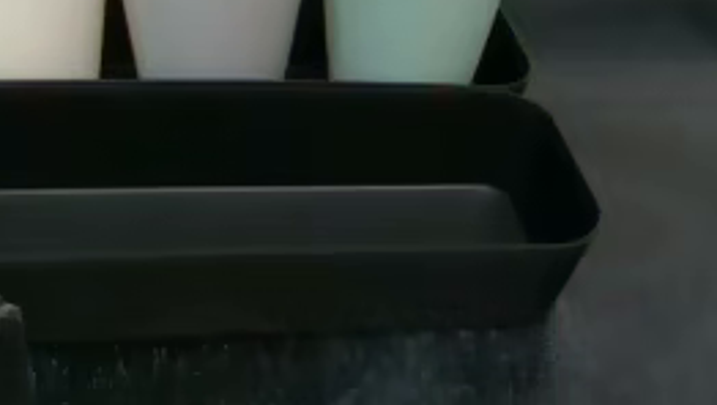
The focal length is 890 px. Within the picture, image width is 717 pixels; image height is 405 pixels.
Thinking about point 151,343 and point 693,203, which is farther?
point 693,203

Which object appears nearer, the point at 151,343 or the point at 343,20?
the point at 151,343

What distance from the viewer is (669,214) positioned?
0.361m

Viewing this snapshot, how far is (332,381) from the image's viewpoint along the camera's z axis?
283 mm

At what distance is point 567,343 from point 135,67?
0.207m

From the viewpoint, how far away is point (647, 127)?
41.0 centimetres

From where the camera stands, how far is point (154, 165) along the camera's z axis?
33.9 cm

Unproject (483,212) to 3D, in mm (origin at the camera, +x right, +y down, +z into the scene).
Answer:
(49, 3, 350)

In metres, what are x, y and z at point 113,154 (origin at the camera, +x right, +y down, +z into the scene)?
(-0.090, -0.018, 0.334)

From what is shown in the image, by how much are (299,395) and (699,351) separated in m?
0.137

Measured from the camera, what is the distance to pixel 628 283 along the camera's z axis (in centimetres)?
32.8

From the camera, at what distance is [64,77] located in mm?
351

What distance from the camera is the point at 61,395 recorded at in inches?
10.71

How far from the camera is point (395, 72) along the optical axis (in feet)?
1.129

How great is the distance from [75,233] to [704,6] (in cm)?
38.8

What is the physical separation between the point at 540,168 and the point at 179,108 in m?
0.136

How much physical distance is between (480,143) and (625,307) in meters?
0.081

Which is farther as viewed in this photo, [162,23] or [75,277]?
[162,23]

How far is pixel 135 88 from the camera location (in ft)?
1.045

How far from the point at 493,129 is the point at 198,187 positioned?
11.6 centimetres

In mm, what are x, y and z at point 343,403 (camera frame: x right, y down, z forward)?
(-4, 60, 278)
